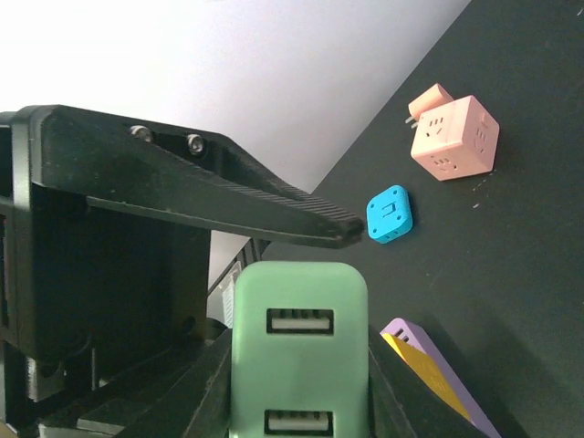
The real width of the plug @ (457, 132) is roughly 0.09 metres.
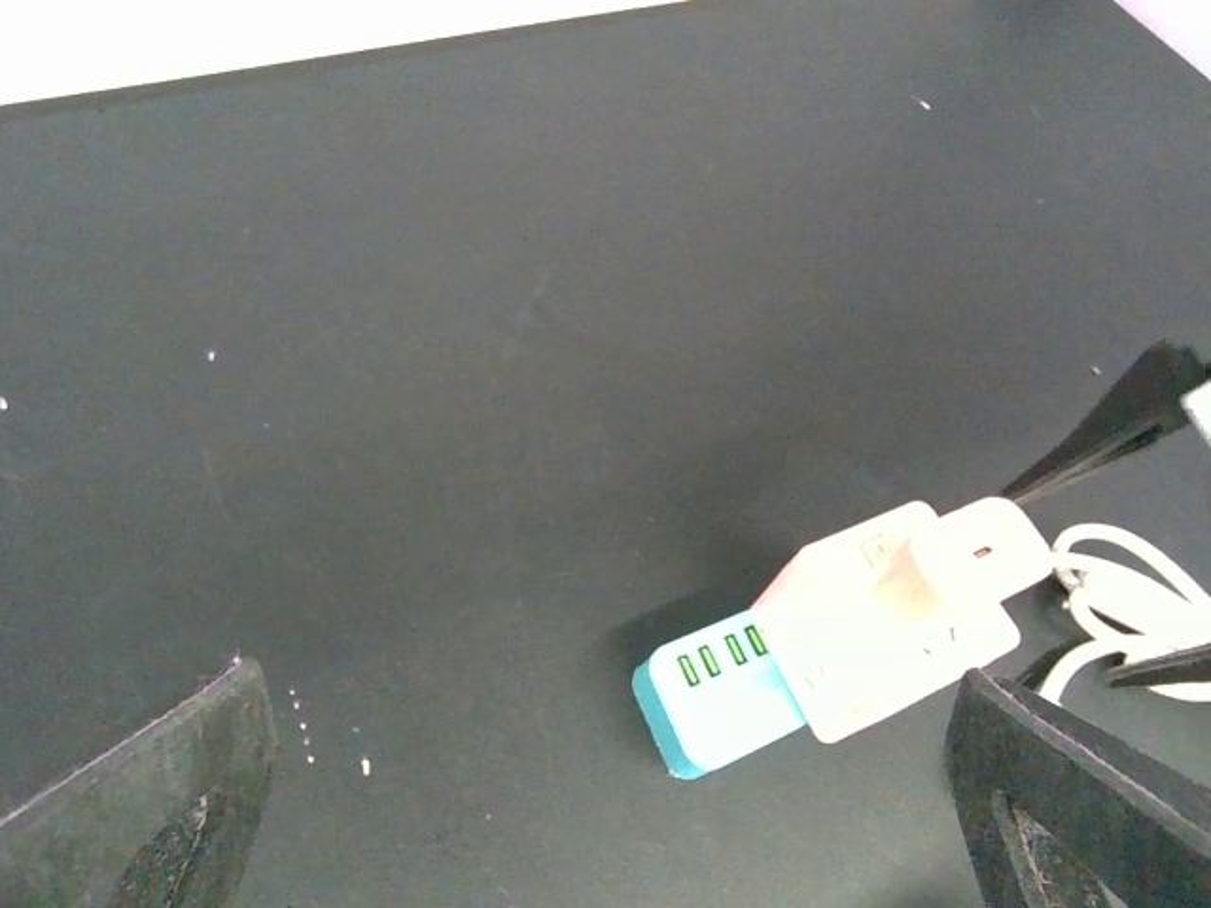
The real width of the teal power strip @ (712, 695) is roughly 0.06 metres.
